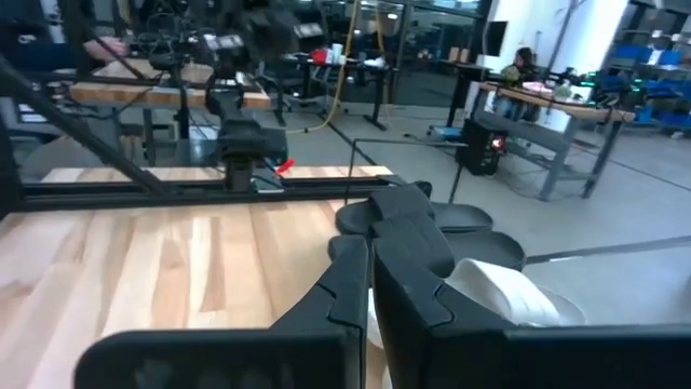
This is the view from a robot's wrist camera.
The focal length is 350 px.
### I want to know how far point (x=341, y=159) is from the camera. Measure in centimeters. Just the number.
349.6

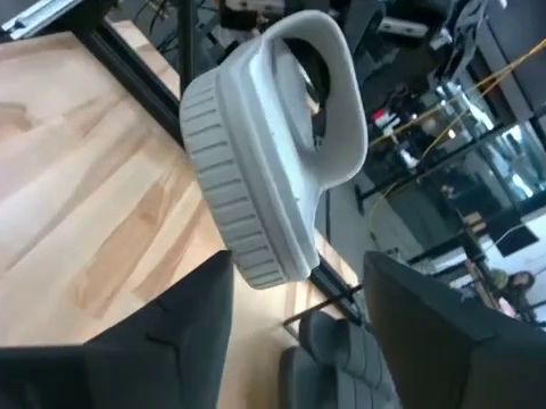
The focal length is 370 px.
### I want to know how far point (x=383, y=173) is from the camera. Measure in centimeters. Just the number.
462.2

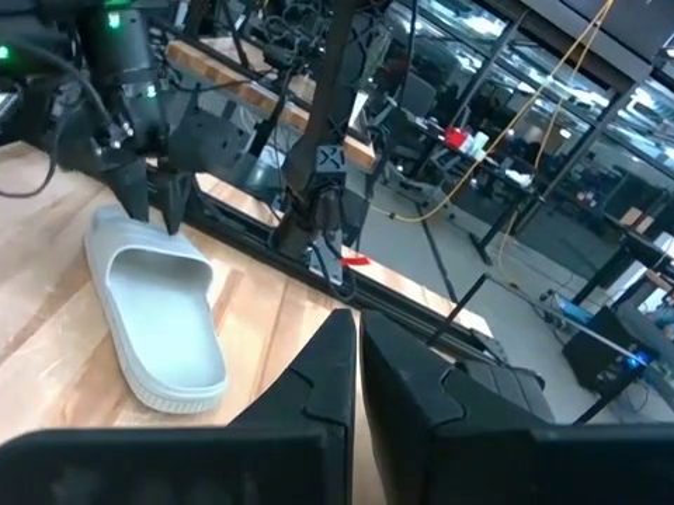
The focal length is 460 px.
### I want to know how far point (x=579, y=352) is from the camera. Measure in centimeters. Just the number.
341.2

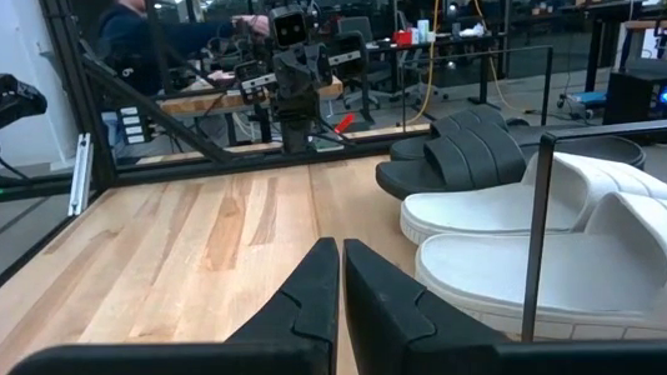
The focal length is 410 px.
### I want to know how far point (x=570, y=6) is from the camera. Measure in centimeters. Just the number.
377.0

